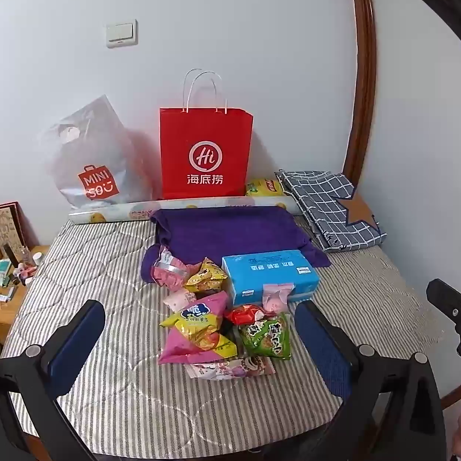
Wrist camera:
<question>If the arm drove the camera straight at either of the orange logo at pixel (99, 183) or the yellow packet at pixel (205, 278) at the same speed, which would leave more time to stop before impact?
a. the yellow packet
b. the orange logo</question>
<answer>b</answer>
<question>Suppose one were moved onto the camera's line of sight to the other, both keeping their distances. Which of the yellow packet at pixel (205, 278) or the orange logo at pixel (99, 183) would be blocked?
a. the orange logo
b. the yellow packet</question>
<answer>a</answer>
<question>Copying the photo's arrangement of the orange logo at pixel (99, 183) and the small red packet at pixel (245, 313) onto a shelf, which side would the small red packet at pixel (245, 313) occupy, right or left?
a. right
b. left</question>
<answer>a</answer>
